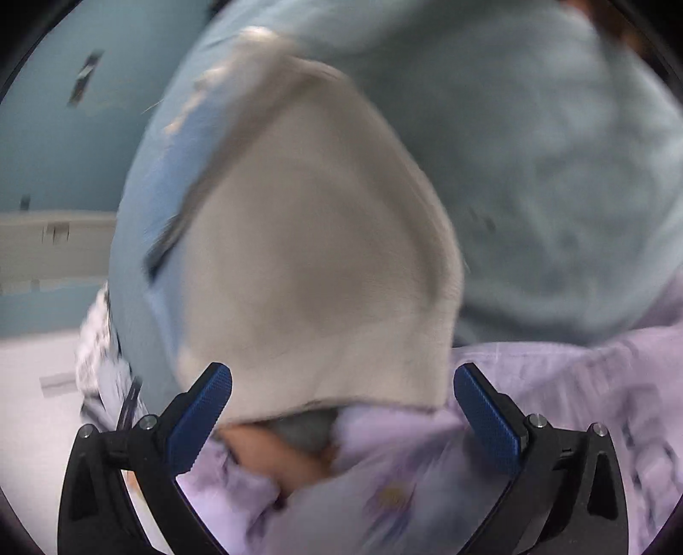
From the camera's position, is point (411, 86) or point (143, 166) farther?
point (143, 166)

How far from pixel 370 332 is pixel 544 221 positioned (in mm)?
161

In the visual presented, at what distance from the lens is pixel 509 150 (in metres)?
0.146

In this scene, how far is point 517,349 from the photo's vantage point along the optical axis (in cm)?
15.7

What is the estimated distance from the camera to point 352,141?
7.94 inches

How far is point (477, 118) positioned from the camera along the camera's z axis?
0.506 feet

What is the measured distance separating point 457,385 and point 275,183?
0.801 feet

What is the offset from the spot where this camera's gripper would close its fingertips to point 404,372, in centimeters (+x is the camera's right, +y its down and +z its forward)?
(4.6, 2.4, 6.5)

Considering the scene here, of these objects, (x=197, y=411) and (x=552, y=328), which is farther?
(x=552, y=328)

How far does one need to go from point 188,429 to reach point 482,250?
0.646 feet

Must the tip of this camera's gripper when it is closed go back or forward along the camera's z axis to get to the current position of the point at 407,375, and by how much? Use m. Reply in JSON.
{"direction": "forward", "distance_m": 0.063}

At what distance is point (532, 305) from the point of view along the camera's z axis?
0.151 meters

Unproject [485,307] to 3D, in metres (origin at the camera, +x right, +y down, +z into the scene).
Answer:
(0.103, 0.010, 0.170)

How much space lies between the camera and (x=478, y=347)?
17.3 centimetres

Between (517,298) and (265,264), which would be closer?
(517,298)

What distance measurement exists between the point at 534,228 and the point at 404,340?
0.426 feet

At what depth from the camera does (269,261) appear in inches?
10.13

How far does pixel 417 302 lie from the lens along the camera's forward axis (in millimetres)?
190

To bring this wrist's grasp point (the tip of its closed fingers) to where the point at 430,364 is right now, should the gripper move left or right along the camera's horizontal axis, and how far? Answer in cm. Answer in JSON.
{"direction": "right", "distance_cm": 6.3}

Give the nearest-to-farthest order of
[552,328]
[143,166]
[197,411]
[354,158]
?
[197,411] < [552,328] < [354,158] < [143,166]

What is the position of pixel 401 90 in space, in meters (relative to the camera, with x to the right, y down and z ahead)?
(0.052, -0.184, 0.182)

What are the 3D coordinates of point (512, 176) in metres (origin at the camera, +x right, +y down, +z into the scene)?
(0.123, -0.085, 0.149)

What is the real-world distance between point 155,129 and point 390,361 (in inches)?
31.49

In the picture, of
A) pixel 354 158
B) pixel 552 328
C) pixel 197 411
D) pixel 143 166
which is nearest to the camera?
pixel 197 411

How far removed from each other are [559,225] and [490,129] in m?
0.089

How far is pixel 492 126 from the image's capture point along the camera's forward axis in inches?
5.88

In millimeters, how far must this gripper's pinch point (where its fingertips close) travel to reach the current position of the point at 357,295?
91
